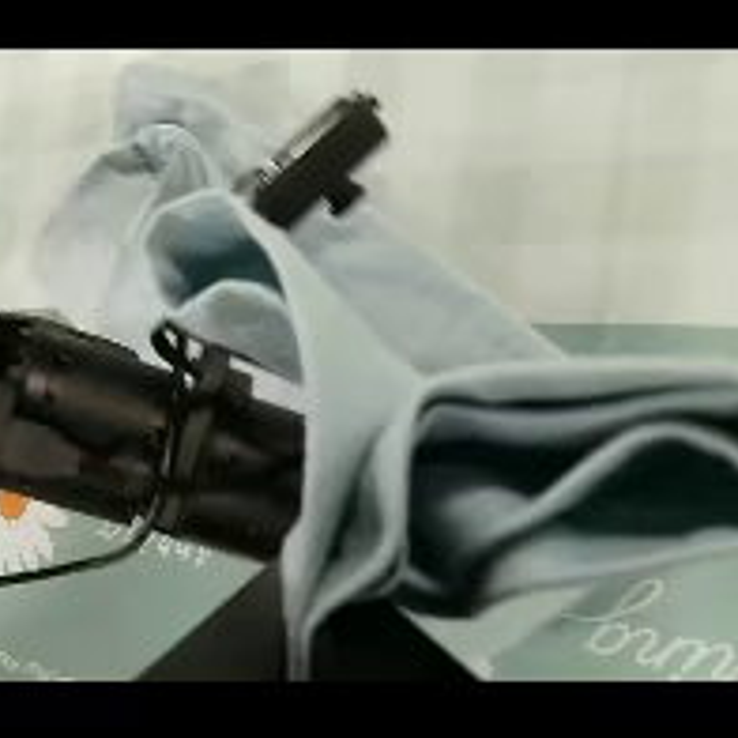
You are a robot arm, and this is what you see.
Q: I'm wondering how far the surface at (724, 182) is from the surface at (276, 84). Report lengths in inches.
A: 10.4 in or so.
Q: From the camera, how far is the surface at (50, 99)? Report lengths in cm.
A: About 62.1 cm from the camera.
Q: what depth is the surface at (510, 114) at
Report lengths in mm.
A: It's about 452 mm away.
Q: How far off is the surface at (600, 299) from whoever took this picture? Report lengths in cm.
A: I'd say 41.4 cm.
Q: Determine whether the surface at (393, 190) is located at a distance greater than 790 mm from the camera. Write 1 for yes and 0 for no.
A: 0
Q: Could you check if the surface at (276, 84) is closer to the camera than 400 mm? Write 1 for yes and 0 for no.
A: 0
